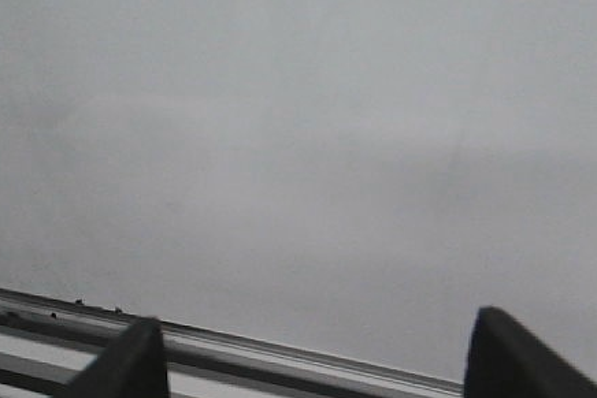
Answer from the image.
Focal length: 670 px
Prompt: How far are the fingers' ends from the whiteboard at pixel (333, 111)?
Response: approx 16 cm

